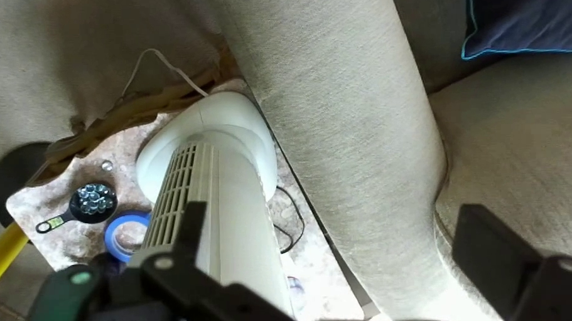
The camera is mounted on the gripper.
farther target (the white fan @ column 240, row 212, point column 247, row 178): Point column 247, row 178.
point column 200, row 180 camera depth: 538 mm.
front-most of point column 231, row 187, point column 484, row 32: Point column 231, row 187.
